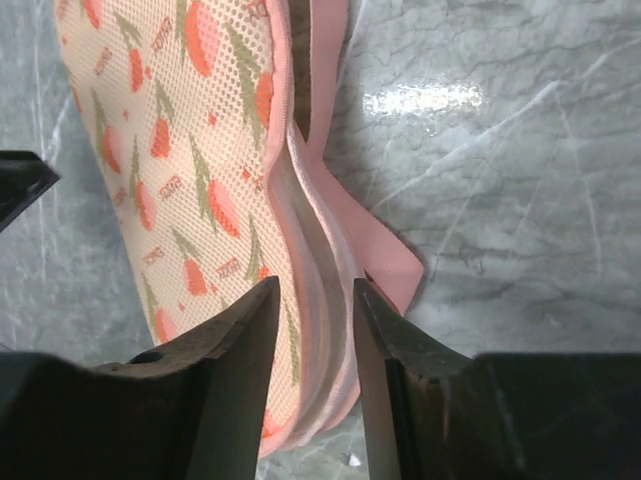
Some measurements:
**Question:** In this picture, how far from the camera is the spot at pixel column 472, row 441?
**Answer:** 1.5 inches

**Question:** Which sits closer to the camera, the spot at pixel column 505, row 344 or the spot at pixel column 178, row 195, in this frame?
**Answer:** the spot at pixel column 505, row 344

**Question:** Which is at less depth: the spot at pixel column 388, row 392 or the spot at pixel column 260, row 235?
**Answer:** the spot at pixel column 388, row 392

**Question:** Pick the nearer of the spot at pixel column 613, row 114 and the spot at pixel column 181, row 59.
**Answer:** the spot at pixel column 613, row 114

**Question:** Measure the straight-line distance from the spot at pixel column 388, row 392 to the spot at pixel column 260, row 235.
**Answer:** 4.7 inches

